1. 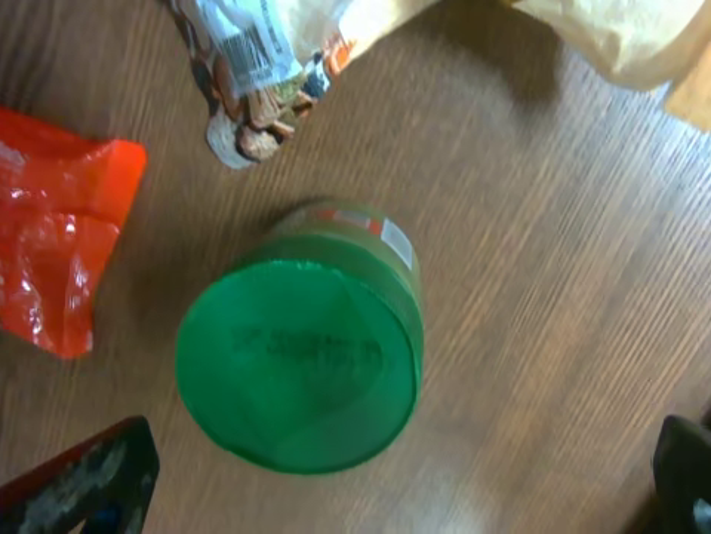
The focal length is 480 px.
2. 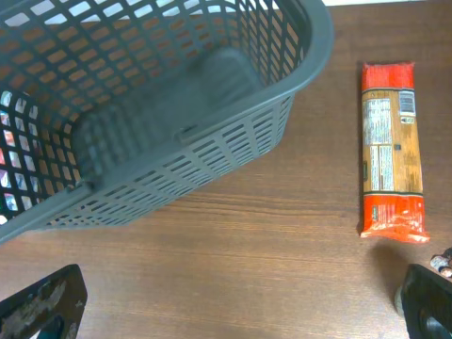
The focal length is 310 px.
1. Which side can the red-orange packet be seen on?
right
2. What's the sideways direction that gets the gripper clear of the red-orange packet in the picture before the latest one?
right
